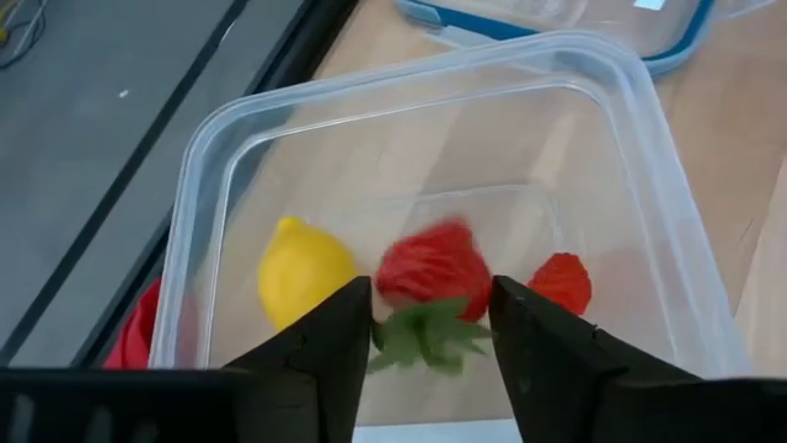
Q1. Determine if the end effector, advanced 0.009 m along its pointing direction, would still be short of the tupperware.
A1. Yes.

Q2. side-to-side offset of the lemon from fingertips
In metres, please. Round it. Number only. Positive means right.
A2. -0.05

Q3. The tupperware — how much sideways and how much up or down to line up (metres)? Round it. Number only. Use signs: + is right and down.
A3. +0.06, -0.03

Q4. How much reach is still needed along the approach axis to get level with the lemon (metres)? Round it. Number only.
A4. 0.05

